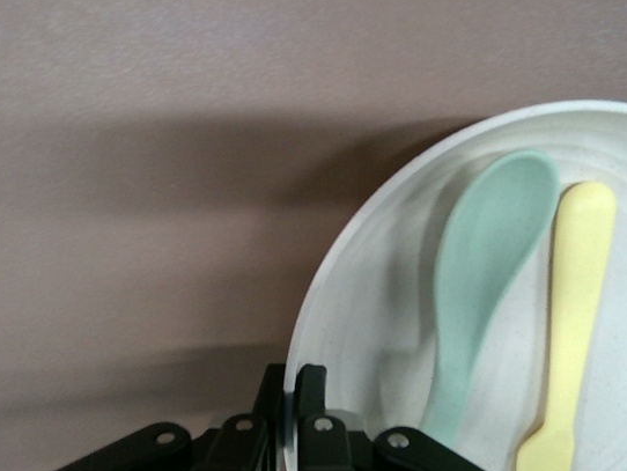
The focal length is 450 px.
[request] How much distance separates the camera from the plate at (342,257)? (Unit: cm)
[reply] 14.1
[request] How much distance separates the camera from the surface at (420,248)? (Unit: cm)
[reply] 15.5
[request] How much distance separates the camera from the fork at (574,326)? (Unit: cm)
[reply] 17.2
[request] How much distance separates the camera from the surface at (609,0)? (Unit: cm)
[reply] 15.2
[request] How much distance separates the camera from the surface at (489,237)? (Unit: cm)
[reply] 15.1
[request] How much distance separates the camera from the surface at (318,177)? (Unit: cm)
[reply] 15.4
